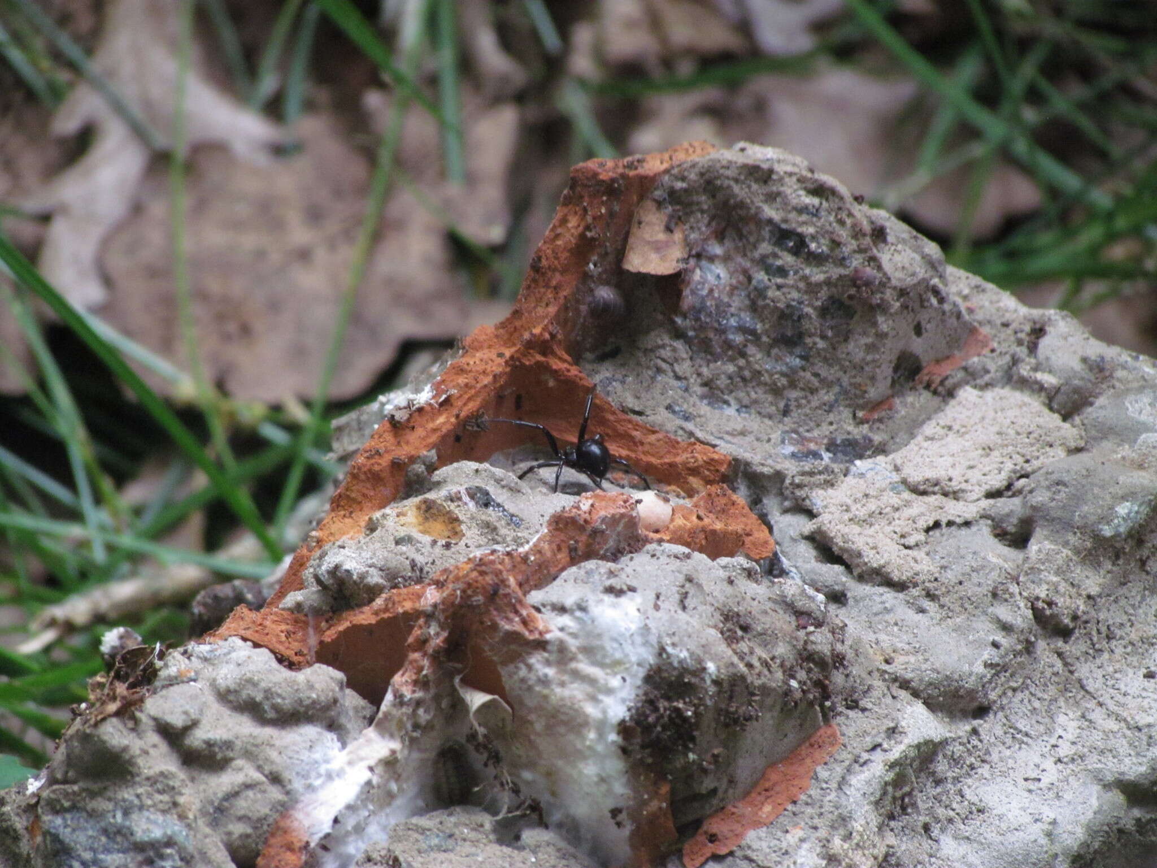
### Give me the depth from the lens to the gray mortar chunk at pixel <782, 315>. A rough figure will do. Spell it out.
thirty-eight centimetres

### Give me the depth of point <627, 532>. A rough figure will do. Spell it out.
thirty-three centimetres

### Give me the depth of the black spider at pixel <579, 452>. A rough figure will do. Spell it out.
thirty-seven centimetres

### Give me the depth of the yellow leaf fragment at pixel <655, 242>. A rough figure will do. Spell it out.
thirty-eight centimetres

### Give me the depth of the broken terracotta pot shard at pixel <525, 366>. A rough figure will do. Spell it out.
thirty-eight centimetres

